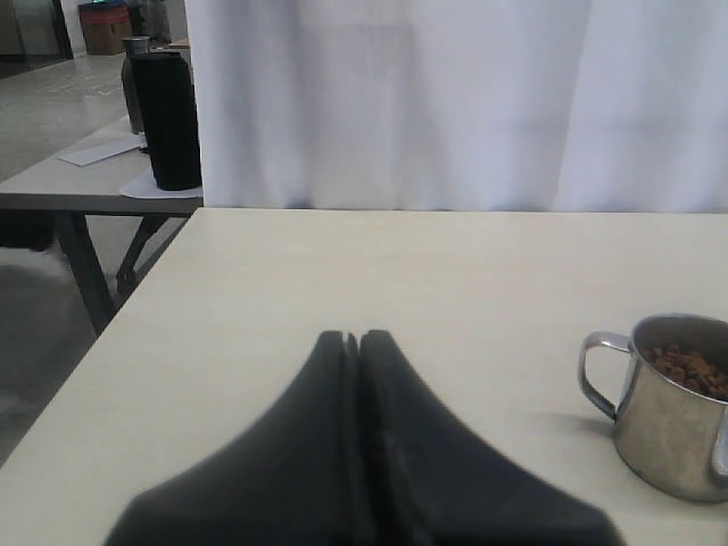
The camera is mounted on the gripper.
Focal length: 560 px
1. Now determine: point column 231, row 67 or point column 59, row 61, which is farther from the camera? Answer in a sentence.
Point column 59, row 61 sits farther back.
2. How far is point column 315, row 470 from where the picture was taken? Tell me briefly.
0.064 meters or so.
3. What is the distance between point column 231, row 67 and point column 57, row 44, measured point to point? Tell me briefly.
Somewhere around 3.680 meters.
